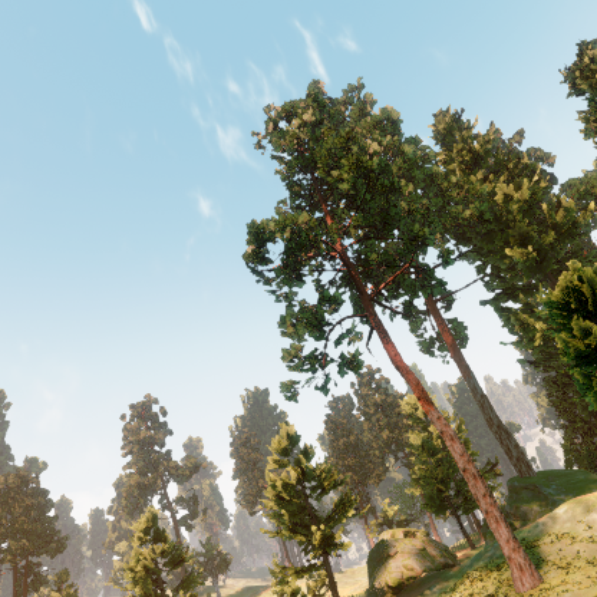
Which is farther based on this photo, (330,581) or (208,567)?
(208,567)

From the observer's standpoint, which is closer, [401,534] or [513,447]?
[513,447]

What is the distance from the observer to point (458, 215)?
50.6 metres

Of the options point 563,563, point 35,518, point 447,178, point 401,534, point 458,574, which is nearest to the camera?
point 563,563

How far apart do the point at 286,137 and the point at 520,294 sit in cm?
2920

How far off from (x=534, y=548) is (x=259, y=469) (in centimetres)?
5086

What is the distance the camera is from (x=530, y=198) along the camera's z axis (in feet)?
165

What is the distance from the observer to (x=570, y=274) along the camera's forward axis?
1164 cm

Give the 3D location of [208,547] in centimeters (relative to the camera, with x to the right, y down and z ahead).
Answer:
(-1338, 3785, 6818)

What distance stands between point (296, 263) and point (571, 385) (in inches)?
1545

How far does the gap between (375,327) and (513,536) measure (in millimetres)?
17176

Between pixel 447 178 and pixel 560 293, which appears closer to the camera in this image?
pixel 560 293

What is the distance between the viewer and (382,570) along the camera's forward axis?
35.5m

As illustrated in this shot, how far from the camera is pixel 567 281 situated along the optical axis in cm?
1139

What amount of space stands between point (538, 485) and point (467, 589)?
14.0 meters

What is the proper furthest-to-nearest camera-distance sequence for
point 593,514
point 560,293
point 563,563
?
point 593,514
point 563,563
point 560,293

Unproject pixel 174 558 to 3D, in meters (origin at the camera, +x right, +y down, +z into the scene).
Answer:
(-11.63, 24.77, 42.80)

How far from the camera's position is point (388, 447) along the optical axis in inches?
2702

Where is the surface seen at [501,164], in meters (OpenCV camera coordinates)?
(25.83, -16.79, 57.60)

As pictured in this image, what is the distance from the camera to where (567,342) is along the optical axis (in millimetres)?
11042

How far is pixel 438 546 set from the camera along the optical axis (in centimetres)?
3845

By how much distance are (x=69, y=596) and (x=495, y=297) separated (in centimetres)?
6596

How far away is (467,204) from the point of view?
5488 cm
